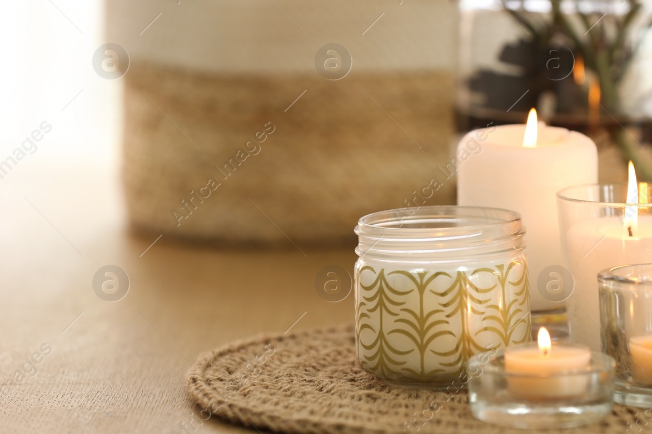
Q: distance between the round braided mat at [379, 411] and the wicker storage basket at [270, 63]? 49.9 centimeters.
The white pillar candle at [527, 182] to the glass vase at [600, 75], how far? 15.1 centimeters.
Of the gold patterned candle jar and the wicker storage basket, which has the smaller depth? The gold patterned candle jar.
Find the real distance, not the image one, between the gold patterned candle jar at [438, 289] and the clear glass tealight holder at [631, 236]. 9.6 centimeters.
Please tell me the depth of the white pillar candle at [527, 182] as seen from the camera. 71.8 centimeters.
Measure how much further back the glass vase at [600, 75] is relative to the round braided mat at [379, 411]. 20.8 centimeters.
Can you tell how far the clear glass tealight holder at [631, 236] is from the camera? 66.8 centimeters.
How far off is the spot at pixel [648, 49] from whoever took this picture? 86.3 centimeters.
